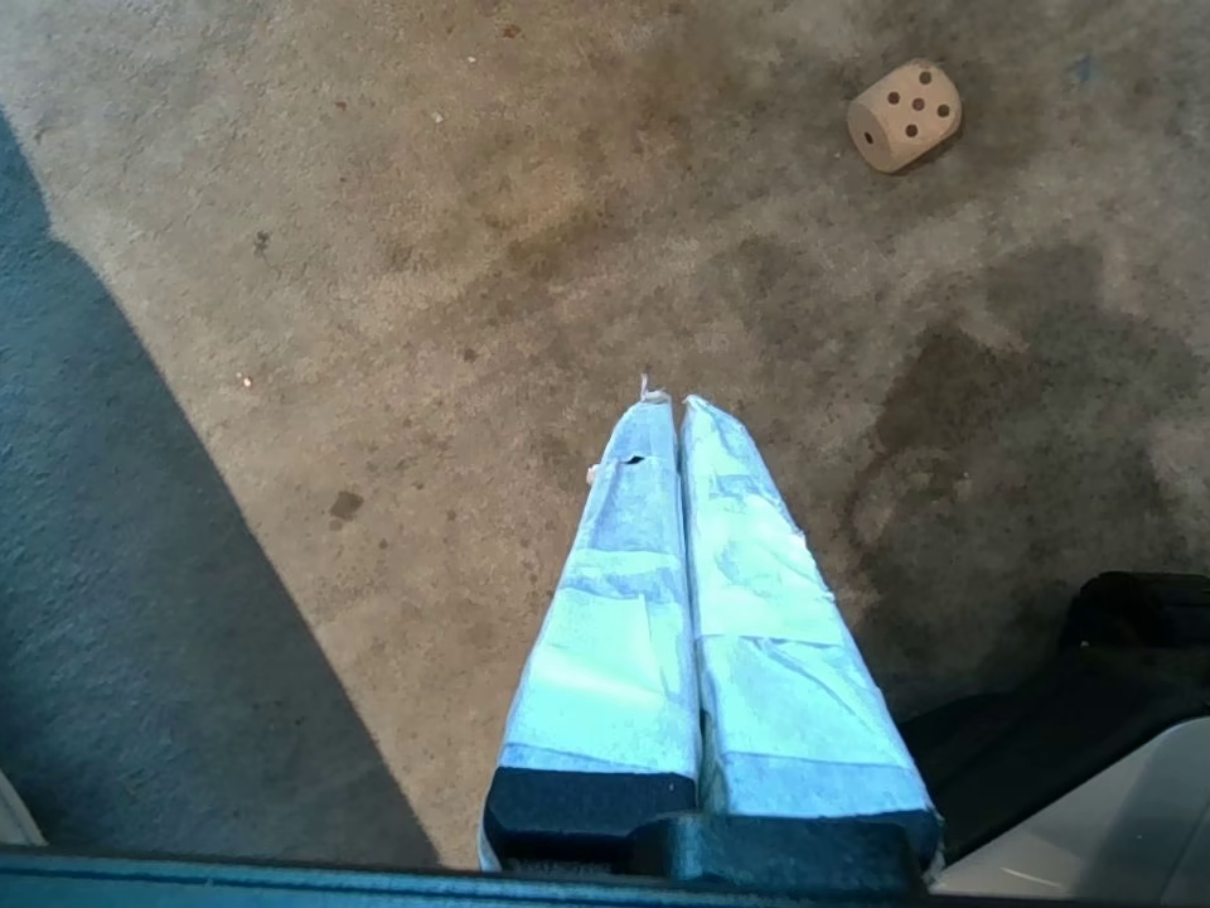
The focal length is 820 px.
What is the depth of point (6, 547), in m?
0.597
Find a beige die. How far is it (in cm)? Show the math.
Location: (905, 114)
Opposite edges: (880, 80), (929, 151)
Apparent size = √((929 − 880)² + (151 − 80)²) = 86 px
Physical size ≈ 5.2 cm
Depth = focal length × physical size ÷ apparent size = 820 × 5.2 ÷ 86 = 49.6 cm
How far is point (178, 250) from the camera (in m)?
0.562
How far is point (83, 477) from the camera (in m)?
0.588
